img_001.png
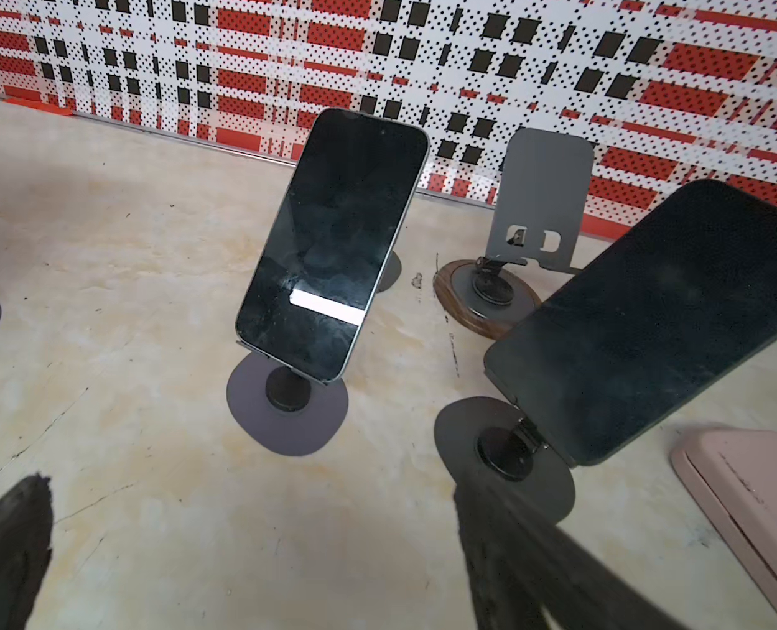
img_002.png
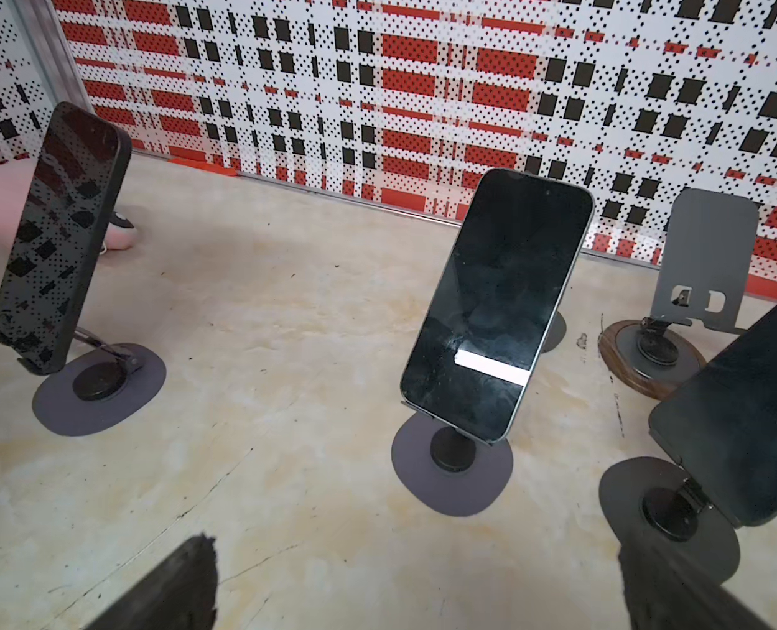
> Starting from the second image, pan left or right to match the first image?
Right
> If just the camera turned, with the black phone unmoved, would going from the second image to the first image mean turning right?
Yes
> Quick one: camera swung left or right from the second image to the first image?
Right
